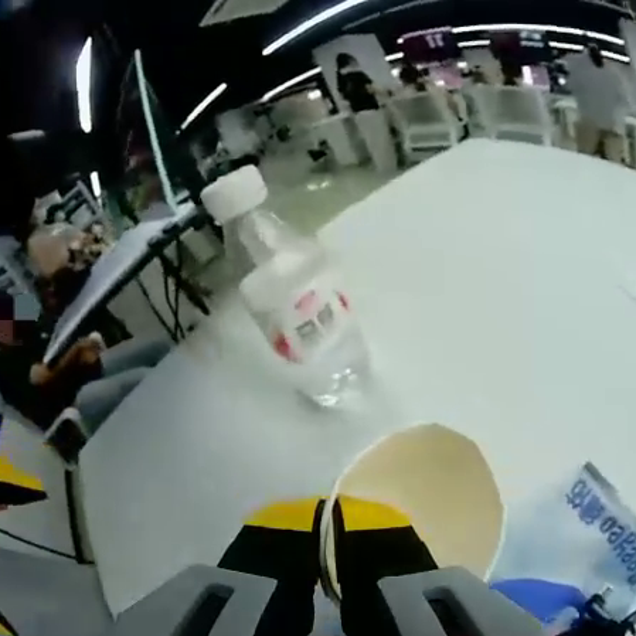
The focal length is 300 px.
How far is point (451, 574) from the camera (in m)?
0.053
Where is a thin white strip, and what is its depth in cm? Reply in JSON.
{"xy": [199, 109], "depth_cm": 306.3}
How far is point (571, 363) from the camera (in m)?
0.175
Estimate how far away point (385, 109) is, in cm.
224.6
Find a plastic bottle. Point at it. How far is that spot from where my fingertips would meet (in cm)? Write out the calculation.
Where the fingertips would meet: pixel (346, 477), depth ~ 12.8 cm
Plastic bottle: pixel (293, 293), depth ~ 15.3 cm
Ahead = object depth - fingertip depth = 15.3 - 12.8 = 2.5 cm
Right of the fingertips ~ -2.5 cm
Down from the fingertips ~ -8.7 cm
Total distance = sqrt(ahead**2 + right**2 + down**2) = sqrt(2.5**2 + (-2.5)**2 + (-8.7)**2) = 9.4 cm
